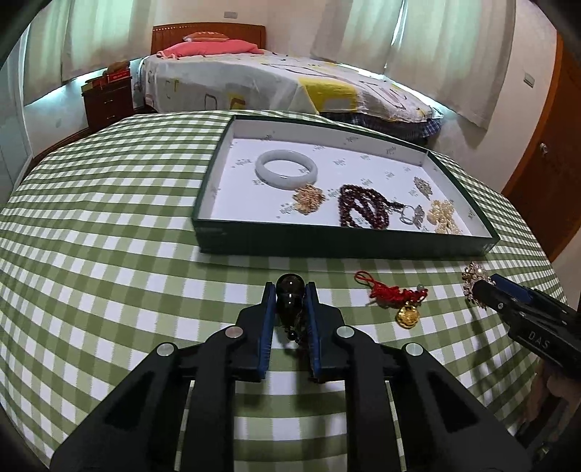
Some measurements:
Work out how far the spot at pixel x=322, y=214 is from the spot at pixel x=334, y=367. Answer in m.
Straight line: 0.155 m.

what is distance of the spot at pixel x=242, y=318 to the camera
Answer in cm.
Maybe 8.9 cm.

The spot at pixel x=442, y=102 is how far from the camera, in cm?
It's 110.6 cm away.

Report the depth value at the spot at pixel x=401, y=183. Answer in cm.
Maybe 28.1 cm.

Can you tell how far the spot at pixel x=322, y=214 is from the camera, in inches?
Looks like 8.1 in.

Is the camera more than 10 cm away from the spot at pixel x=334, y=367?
no

